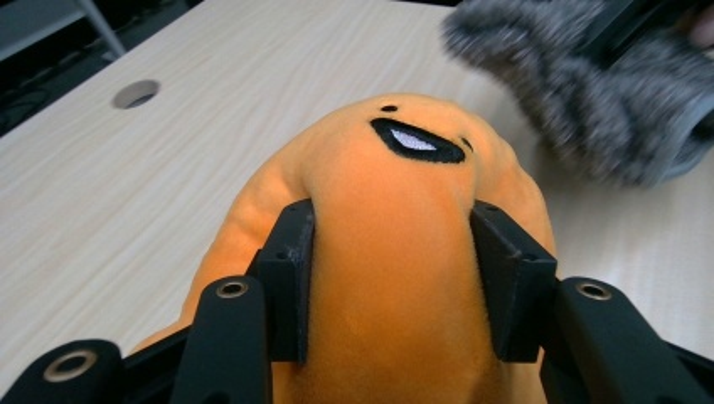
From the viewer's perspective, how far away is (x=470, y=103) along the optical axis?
1.001 feet

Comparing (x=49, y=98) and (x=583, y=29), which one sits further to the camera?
(x=49, y=98)

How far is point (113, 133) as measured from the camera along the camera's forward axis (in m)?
0.34

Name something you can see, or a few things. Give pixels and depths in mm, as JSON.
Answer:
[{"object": "orange plush", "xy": [396, 253], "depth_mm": 86}]

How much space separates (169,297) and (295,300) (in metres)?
0.19

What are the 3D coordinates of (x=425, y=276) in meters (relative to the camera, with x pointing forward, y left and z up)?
(0.085, -0.016, -0.017)

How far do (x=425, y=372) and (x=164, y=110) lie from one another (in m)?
0.36

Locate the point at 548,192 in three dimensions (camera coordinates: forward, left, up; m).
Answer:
(0.242, -0.127, 0.006)

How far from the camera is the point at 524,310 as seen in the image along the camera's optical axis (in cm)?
7.3

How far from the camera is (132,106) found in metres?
0.37

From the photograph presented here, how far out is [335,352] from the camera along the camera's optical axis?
0.278 ft

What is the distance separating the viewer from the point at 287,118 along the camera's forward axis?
0.32 m

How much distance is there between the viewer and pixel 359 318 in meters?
0.09

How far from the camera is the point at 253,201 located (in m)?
0.12

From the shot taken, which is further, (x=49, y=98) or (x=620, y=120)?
(x=49, y=98)

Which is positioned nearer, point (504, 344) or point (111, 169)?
point (504, 344)

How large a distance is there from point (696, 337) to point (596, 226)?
7.1 centimetres

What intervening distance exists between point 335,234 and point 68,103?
1.439ft
